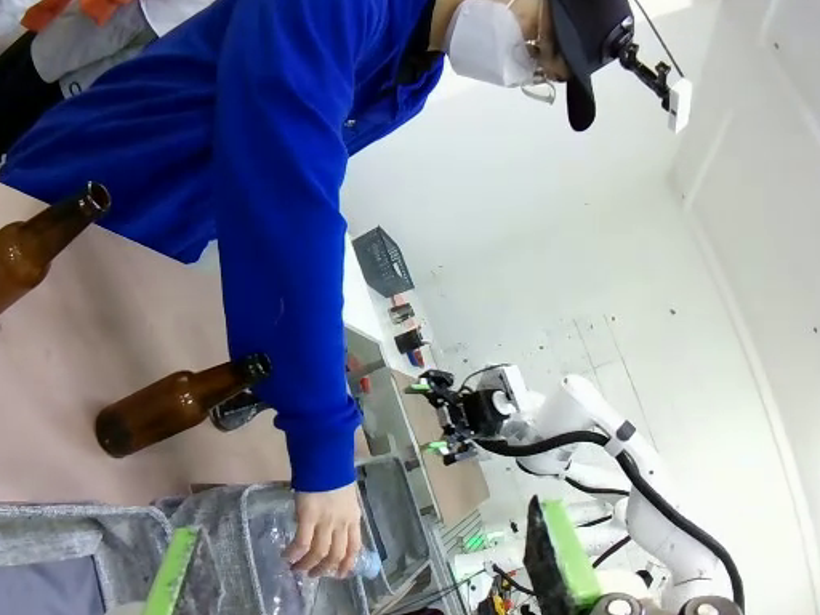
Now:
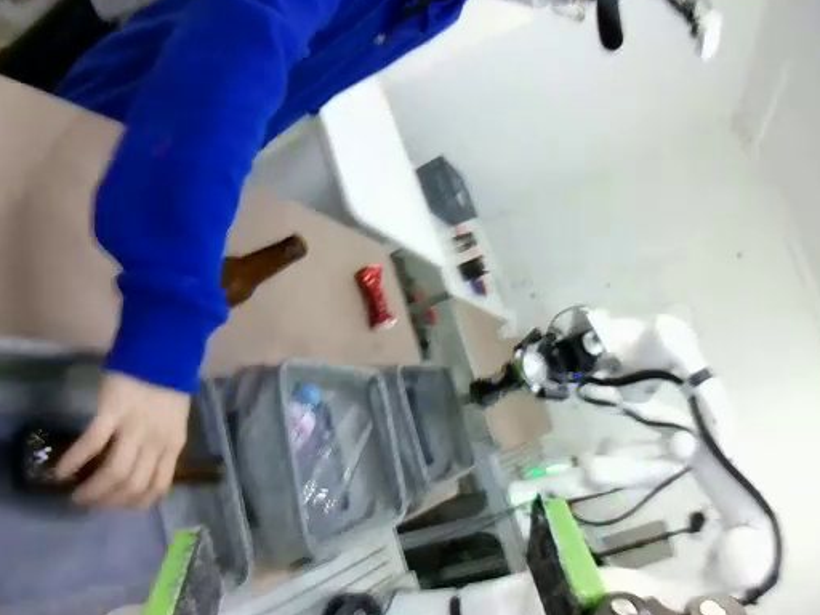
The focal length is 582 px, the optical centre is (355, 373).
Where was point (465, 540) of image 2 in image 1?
[409, 614]
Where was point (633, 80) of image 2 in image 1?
[569, 143]
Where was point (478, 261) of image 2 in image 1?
[415, 333]
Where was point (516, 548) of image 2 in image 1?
out of view
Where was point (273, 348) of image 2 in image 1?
[222, 459]
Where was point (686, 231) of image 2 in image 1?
[619, 291]
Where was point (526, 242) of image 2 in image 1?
[457, 307]
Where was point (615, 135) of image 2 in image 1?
[549, 198]
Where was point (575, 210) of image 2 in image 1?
[507, 273]
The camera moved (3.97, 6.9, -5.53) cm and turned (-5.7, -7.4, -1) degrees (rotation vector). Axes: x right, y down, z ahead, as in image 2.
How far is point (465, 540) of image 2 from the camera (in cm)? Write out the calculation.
Match in image 1: (409, 614)
Lens distortion: too large to triangulate
Estimated depth ≈ 253.4 cm
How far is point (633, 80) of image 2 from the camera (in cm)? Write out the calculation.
Match in image 1: (569, 143)
Lens distortion: too large to triangulate
Estimated depth ≈ 242.0 cm
